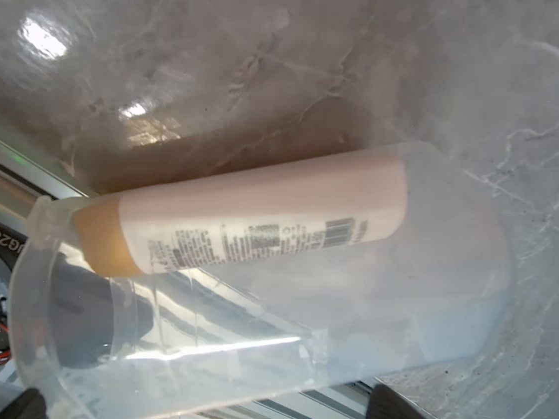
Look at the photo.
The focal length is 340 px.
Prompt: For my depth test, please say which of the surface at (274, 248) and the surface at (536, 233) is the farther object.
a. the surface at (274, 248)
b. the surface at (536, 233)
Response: b. the surface at (536, 233)

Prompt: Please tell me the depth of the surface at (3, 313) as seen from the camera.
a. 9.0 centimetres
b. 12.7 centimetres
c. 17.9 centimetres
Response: b. 12.7 centimetres

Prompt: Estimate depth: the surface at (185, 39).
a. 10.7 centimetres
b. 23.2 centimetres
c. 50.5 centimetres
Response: a. 10.7 centimetres

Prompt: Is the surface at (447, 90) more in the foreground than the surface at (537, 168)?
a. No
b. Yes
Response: b. Yes

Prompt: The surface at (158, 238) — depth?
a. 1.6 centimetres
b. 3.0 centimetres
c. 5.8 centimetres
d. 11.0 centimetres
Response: d. 11.0 centimetres

